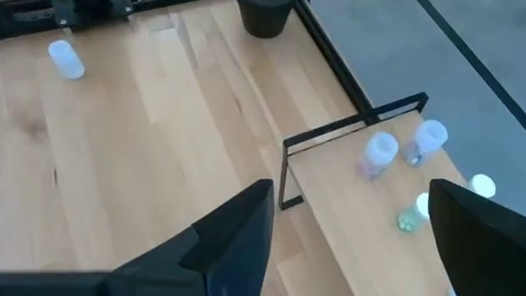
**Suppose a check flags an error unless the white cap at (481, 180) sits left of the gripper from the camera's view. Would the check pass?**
no

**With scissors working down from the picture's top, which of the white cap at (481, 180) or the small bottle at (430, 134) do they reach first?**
the small bottle

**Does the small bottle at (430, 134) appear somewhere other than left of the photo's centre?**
yes

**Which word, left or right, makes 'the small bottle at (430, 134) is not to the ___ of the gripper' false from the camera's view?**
right

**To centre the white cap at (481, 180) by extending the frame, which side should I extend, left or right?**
right

